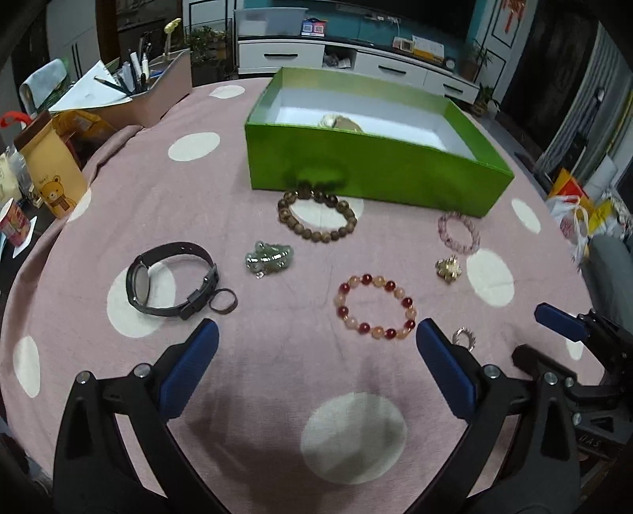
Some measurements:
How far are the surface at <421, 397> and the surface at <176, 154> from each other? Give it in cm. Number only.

35.9

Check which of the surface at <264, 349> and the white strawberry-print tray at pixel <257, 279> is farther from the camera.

can't see any white strawberry-print tray

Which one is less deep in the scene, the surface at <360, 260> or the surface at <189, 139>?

surface at <360, 260>

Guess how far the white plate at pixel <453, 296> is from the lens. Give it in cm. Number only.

not in the image

